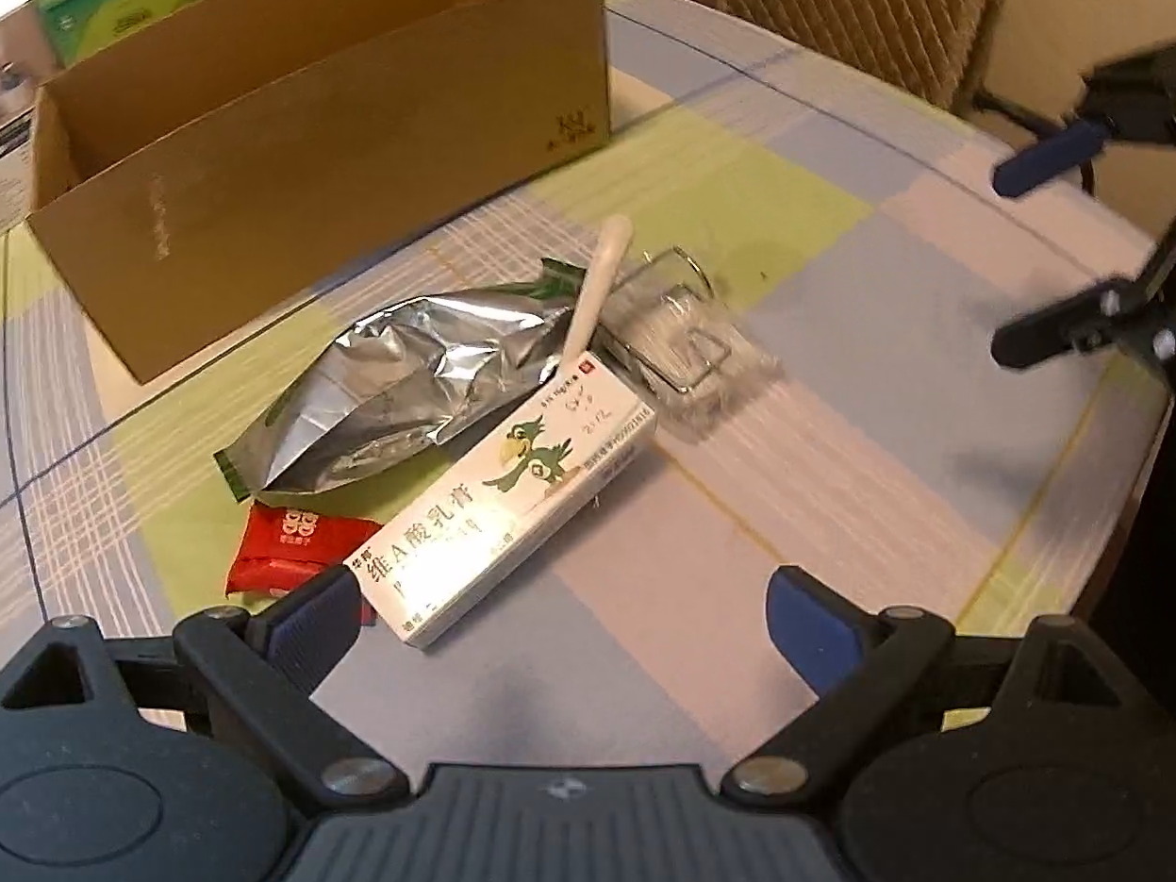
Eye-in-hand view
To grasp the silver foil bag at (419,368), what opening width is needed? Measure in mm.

61 millimetres

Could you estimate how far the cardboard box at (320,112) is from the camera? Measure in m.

0.303 metres

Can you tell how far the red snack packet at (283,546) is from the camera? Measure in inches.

10.0 inches

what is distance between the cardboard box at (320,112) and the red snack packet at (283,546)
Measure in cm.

19.9 centimetres

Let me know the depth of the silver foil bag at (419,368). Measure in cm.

28.8 centimetres

